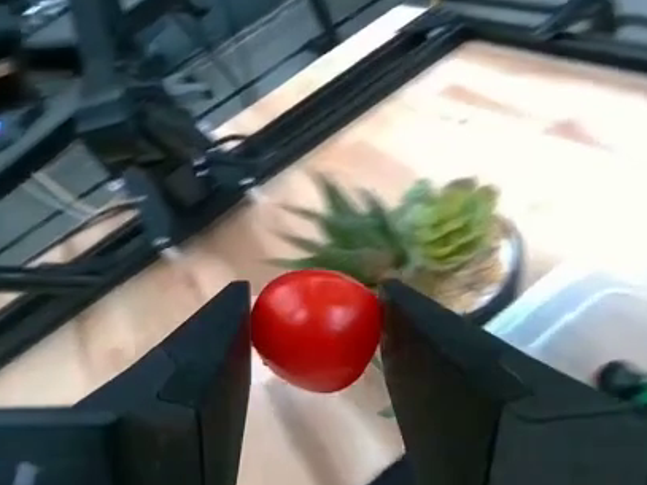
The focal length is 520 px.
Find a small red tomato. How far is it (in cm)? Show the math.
Location: (317, 310)
Endpoints: (258, 299), (372, 356)
Size in the image = √((372 - 258)² + (356 - 299)²) = 127 px
True size ≈ 2.4 cm
Distance from the camera = focal length × true size / size in the image = 520 × 2.4 / 127 = 9.8 cm
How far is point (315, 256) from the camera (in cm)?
30.7
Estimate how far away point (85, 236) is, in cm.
65.7
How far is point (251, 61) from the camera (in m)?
3.294
